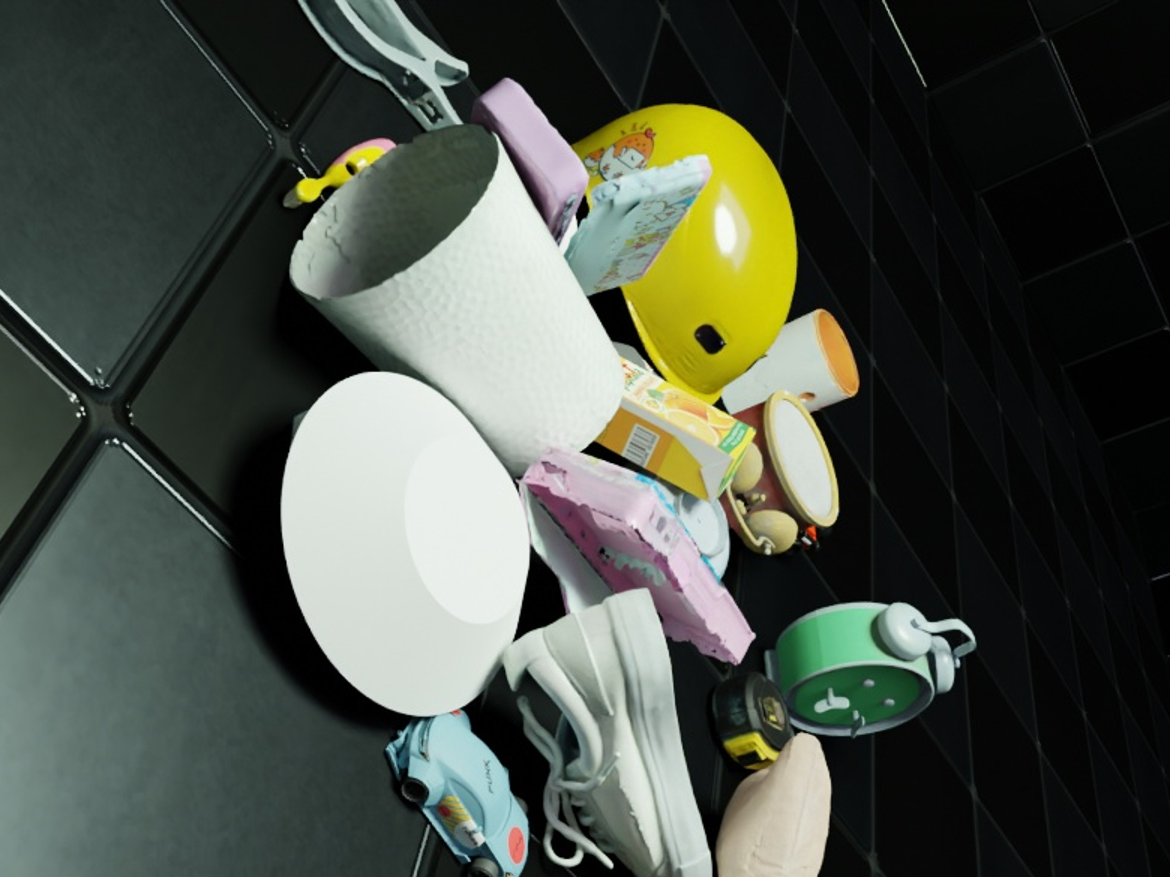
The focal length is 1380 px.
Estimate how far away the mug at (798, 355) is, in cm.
124.2
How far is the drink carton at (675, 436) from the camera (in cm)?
96.5
